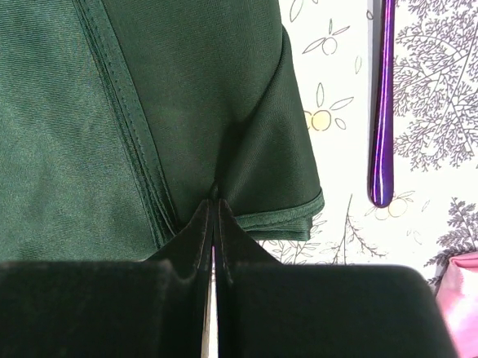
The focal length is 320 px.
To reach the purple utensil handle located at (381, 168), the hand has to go right.
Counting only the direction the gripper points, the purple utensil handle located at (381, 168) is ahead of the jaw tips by 1.4 cm.
